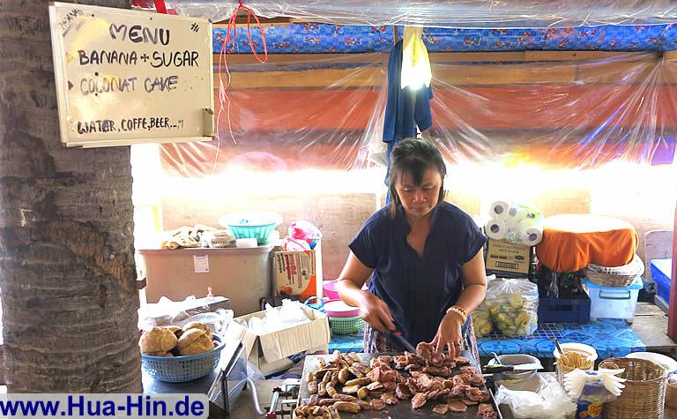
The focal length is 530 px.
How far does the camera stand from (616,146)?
532 cm

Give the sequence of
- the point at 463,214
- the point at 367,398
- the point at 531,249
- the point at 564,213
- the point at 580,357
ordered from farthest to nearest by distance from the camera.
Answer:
the point at 564,213, the point at 531,249, the point at 580,357, the point at 463,214, the point at 367,398

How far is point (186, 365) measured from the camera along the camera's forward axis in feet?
6.48

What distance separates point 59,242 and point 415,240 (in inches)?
69.8

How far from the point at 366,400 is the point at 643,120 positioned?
15.4ft

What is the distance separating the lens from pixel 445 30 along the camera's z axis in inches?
194

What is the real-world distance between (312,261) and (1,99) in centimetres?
380

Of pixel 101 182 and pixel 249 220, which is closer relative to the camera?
pixel 101 182

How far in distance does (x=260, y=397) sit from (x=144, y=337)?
0.62 m

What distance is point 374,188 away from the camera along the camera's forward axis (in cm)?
551

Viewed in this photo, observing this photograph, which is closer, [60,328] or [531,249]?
[60,328]

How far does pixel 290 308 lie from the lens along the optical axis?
156 inches

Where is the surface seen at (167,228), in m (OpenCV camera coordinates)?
(-1.81, 0.20, 5.59)

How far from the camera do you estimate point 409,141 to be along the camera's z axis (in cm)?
243

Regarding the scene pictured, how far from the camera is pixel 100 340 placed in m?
1.15

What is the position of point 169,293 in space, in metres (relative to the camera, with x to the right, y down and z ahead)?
(-1.52, 0.75, 4.73)

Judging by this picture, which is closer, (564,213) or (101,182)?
(101,182)

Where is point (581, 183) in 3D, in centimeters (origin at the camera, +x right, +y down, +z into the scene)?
(253, -28, 550)

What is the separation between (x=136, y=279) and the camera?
1.22 meters

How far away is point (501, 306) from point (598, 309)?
3.26ft

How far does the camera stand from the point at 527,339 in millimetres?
4461

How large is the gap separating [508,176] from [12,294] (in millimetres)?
4991

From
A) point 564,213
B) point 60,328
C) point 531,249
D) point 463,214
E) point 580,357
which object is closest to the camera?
point 60,328
